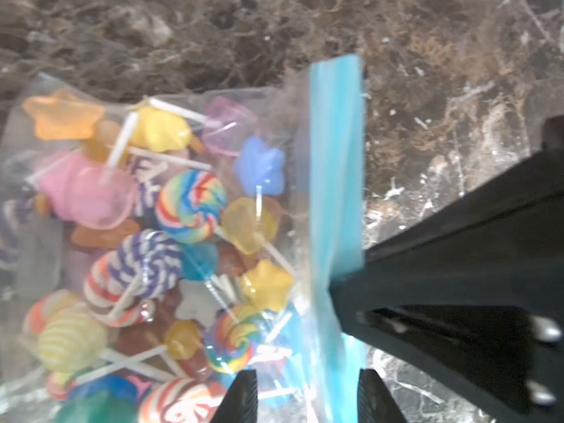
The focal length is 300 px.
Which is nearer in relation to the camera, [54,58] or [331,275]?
[331,275]

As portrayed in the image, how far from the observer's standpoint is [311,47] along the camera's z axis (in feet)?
0.498

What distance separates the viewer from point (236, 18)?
0.464ft

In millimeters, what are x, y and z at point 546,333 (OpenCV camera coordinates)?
(56, 24, 59)

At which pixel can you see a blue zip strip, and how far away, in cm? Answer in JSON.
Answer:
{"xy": [334, 171], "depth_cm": 9.0}

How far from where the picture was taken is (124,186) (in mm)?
115

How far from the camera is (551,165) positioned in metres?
0.072

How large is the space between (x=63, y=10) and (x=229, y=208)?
94mm

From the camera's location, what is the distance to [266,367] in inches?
5.52

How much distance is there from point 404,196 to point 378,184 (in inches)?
0.77

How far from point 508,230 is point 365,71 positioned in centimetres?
12.2

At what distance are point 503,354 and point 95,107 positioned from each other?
0.155 metres

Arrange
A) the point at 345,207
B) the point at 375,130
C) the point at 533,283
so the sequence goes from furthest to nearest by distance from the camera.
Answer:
the point at 375,130
the point at 345,207
the point at 533,283

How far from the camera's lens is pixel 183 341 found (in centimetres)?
12.3

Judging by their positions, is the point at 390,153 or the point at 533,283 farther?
the point at 390,153

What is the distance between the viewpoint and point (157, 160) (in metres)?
0.119

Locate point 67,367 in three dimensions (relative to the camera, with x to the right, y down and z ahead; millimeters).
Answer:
(-75, 52, 112)

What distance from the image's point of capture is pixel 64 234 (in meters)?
0.113
